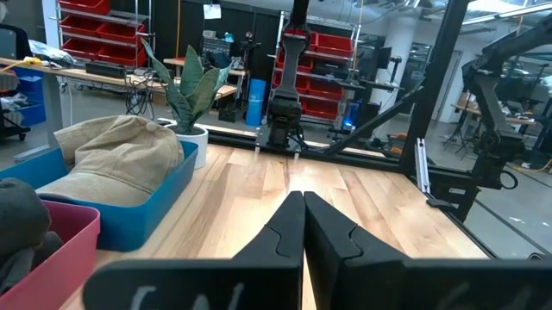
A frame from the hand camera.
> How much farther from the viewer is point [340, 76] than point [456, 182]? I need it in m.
3.87 metres, approximately.
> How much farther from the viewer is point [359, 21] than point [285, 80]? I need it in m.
3.78 metres, approximately.
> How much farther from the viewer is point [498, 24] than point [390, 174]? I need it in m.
3.96 metres, approximately.
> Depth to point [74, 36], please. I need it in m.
Point [74, 36] sits about 4.79 metres away.
